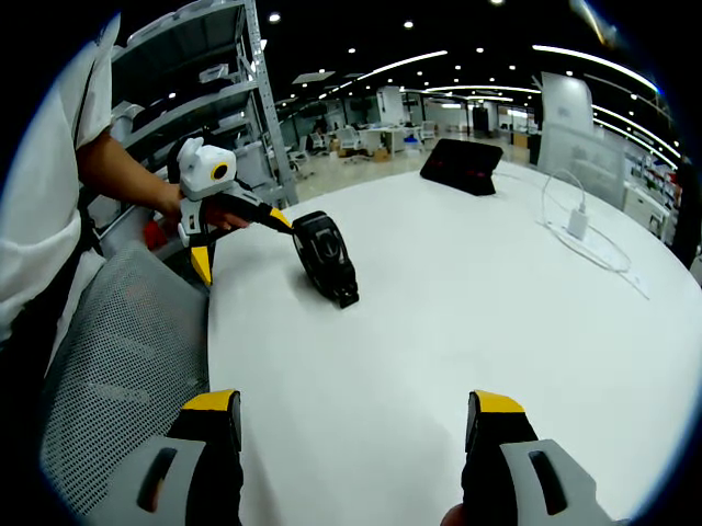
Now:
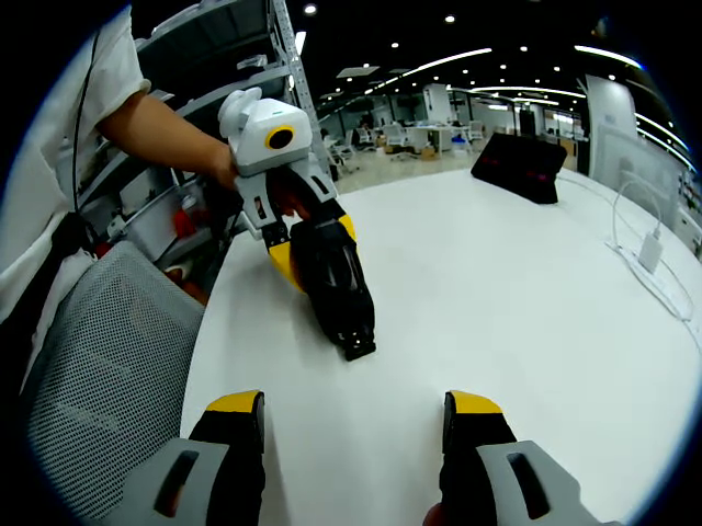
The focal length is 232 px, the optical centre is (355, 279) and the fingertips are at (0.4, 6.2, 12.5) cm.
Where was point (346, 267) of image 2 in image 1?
[337, 243]
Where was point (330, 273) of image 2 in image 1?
[329, 247]
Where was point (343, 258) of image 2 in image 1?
[334, 237]
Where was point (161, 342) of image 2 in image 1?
[176, 324]
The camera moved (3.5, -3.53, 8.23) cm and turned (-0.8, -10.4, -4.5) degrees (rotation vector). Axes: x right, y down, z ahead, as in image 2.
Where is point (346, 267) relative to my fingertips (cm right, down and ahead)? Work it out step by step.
In image 1: (337, 243)
Lens distortion: small
Without the rotation = (337, 243) rotated by (0.8, 10.4, 4.5) degrees = (382, 240)
Disparity in x = 382 − 346 = 36 px
Pixels from centre = 382 − 355 = 27 px
Depth = (focal length × move right − pixels from centre × move ahead) ÷ disparity = (232 × 3.5 − 27 × 8.23) ÷ 36 = (812 − 222.21) ÷ 36 = 589.79 ÷ 36 = 16.4 cm
Right of the camera = (x − centre x) × depth ÷ focal length = (346 − 355) × 16.4 ÷ 232 = -0.6 cm
Down from the camera = (y − centre y) × depth ÷ focal length = (267 − 279) × 16.4 ÷ 232 = -0.8 cm
Offset = (right, down, depth) − fingertips = (-0.6, -0.8, 16.4) − (0.4, 6.2, 12.5) = (-1.0, -7.0, 3.9) cm
If I closed now, would that point be between the fingertips? no
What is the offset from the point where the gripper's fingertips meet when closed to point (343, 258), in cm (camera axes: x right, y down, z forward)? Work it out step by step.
In image 1: (334, 237)
Lens distortion: small
Without the rotation = (334, 237) rotated by (0.8, 10.4, 4.5) degrees = (380, 234)
Disparity in x = 380 − 343 = 37 px
Pixels from centre = 380 − 355 = 25 px
Depth = (focal length × move right − pixels from centre × move ahead) ÷ disparity = (232 × 3.5 − 25 × 8.23) ÷ 37 = (812 − 205.75) ÷ 37 = 606.25 ÷ 37 = 16.4 cm
Right of the camera = (x − centre x) × depth ÷ focal length = (343 − 355) × 16.4 ÷ 232 = -0.8 cm
Down from the camera = (y − centre y) × depth ÷ focal length = (258 − 279) × 16.4 ÷ 232 = -1.5 cm
Offset = (right, down, depth) − fingertips = (-0.8, -1.5, 16.4) − (0.4, 6.2, 12.5) = (-1.2, -7.7, 3.9) cm
If I closed now, would that point be between the fingertips? no
